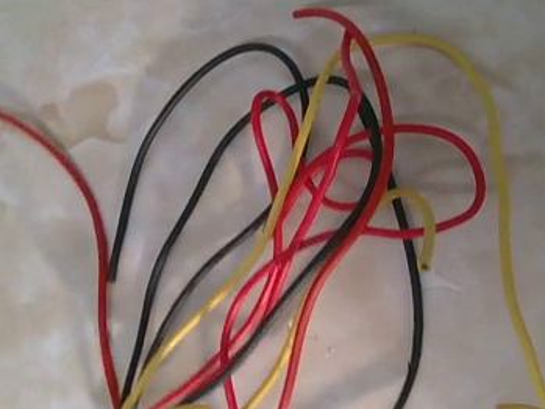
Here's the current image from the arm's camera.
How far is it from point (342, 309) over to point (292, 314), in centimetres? approx 1.9 cm
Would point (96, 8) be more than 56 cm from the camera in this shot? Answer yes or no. no
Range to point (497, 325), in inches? 7.7 in, roughly.
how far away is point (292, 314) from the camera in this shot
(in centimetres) The depth is 22.4 cm.
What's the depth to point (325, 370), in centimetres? Approximately 21.9 cm.
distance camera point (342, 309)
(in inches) Close to 8.6 in.
